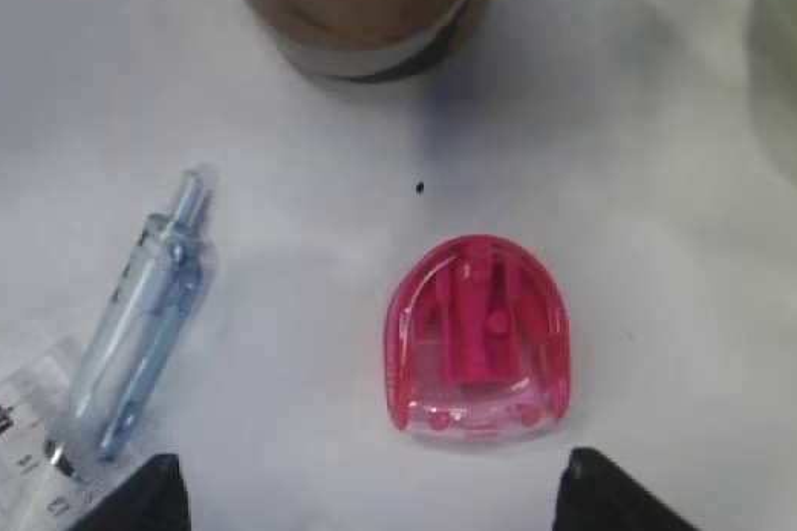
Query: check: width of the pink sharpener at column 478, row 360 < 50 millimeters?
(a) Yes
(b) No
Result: (a) Yes
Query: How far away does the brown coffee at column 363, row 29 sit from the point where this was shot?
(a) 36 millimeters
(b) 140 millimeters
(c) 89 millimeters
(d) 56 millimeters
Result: (b) 140 millimeters
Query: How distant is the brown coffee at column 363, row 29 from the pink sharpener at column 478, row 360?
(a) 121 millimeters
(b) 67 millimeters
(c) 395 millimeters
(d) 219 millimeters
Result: (b) 67 millimeters
